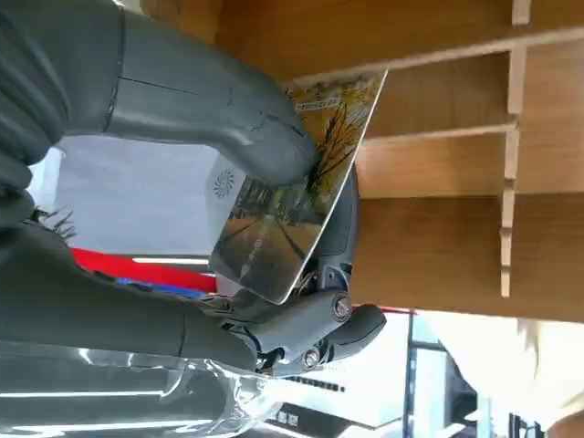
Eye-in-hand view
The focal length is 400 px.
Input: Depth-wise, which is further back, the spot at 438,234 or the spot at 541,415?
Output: spot at 541,415
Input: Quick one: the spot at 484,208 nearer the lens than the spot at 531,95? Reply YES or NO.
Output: NO
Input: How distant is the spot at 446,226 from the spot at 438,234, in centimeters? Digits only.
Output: 0.7
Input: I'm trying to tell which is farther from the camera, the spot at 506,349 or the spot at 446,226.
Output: spot at 506,349
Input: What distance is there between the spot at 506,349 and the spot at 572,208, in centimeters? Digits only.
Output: 52.3
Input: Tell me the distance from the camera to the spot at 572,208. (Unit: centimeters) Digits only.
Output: 19.2
